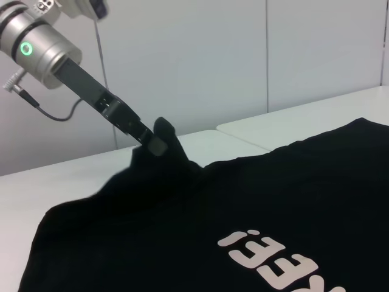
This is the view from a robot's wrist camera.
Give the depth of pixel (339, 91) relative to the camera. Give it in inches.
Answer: Roughly 40.7 in.
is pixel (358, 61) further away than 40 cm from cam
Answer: yes
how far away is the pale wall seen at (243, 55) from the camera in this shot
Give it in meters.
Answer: It's about 0.878 m away.
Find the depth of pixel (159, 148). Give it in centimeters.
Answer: Estimated at 51.2 cm.
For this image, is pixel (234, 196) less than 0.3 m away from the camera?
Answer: no
